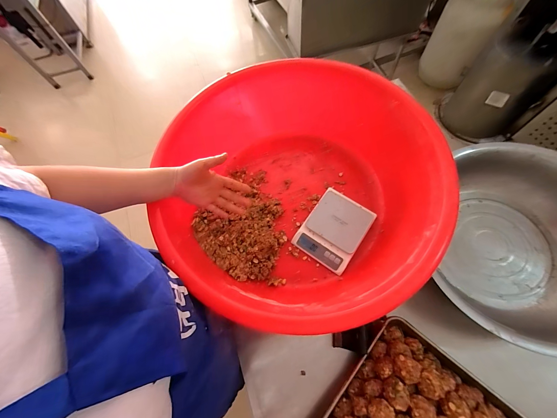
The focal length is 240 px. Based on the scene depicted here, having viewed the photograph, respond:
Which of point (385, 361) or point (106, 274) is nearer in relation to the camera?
point (106, 274)

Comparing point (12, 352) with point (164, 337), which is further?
point (164, 337)

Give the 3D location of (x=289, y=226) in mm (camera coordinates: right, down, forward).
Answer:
(29, 49, 661)

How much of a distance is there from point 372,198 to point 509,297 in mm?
382

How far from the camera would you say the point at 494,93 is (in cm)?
156.8

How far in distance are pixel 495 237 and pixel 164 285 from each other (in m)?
0.78

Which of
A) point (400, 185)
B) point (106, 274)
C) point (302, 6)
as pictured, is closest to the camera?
point (106, 274)

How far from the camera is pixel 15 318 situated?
0.16 metres

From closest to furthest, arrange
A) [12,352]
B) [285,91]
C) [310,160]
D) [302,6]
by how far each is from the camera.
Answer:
[12,352] → [285,91] → [310,160] → [302,6]

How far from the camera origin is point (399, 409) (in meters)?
0.44

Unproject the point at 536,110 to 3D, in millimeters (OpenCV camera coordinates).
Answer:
(1728, -663, 1620)

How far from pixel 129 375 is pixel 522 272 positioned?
82.0cm

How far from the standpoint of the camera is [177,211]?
53.9 cm

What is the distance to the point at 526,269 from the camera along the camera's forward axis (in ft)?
1.95

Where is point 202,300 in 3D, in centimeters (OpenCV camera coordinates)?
(-13.5, 16.2, 42.7)

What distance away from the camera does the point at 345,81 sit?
0.64 meters

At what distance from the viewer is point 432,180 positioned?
20.23 inches

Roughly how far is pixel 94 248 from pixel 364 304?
385mm

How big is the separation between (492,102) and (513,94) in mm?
112

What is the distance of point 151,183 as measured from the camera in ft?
1.55

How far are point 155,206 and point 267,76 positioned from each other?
431 mm

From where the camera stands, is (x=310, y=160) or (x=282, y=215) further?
(x=310, y=160)

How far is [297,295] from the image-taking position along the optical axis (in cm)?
55.2
